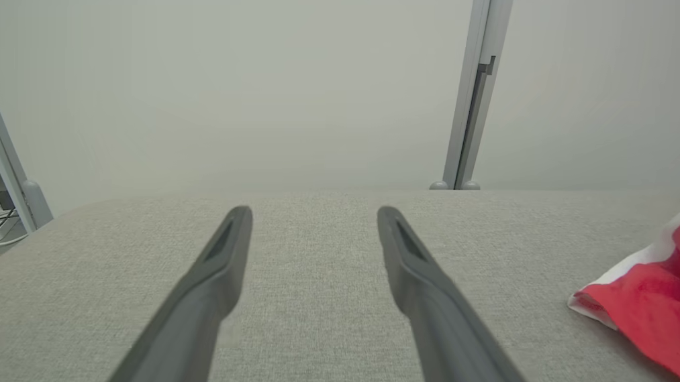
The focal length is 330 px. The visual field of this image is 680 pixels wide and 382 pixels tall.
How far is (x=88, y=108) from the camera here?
0.638 meters

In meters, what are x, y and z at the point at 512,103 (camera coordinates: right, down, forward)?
(0.341, -0.171, 0.654)

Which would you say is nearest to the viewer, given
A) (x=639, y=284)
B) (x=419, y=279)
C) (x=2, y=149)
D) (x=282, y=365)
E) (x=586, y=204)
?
(x=419, y=279)

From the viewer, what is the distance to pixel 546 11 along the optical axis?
1.903 feet

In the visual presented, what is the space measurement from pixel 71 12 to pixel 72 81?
5.07 inches

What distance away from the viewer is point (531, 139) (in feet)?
2.259

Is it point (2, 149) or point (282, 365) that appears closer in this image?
point (282, 365)

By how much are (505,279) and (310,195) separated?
235mm

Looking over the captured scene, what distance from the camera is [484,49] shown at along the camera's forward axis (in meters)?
0.617

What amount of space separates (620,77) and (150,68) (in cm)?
90.2

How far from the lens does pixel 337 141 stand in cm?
68.1

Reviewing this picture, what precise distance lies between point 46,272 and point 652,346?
1.524ft

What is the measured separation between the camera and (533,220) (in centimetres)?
35.7

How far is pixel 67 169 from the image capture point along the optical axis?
0.700 m

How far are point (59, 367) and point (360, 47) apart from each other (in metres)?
0.596

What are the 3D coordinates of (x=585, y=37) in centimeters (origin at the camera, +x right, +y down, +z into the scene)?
(44.8, -28.1, 59.9)

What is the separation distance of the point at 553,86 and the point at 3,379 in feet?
2.754

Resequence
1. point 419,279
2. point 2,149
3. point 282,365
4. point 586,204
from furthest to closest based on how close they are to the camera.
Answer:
point 2,149, point 586,204, point 282,365, point 419,279

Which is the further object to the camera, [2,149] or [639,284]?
[2,149]

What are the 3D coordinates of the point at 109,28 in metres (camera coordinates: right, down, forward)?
(-0.420, -0.299, 0.572)

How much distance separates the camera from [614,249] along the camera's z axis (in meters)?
0.307

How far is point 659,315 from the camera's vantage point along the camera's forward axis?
7.86 inches

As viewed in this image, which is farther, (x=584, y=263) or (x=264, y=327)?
(x=584, y=263)
